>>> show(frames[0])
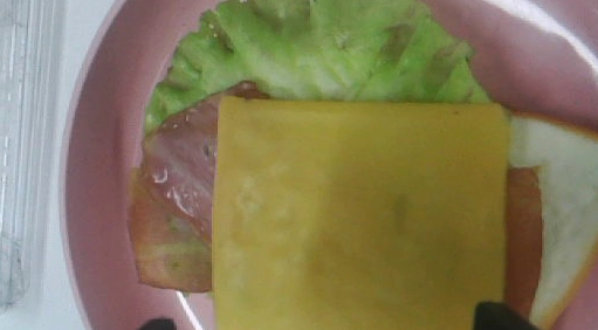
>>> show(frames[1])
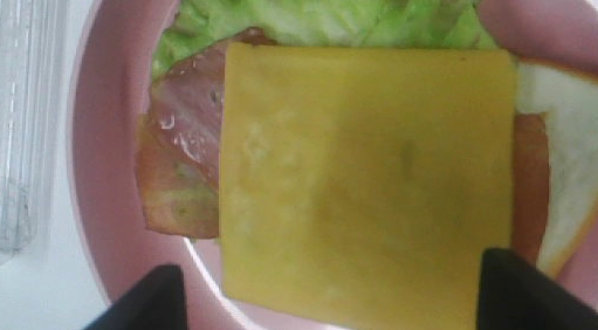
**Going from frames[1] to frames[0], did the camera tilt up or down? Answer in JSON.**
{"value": "up"}

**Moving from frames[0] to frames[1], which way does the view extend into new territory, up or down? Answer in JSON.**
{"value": "down"}

